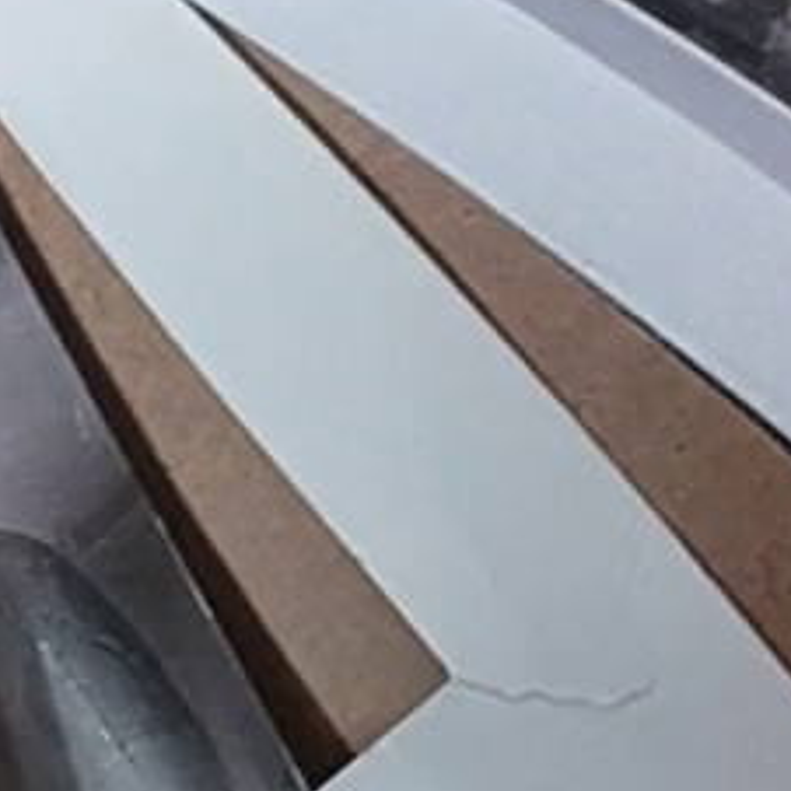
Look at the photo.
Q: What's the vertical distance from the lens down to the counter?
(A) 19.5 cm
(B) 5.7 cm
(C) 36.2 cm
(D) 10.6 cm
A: D
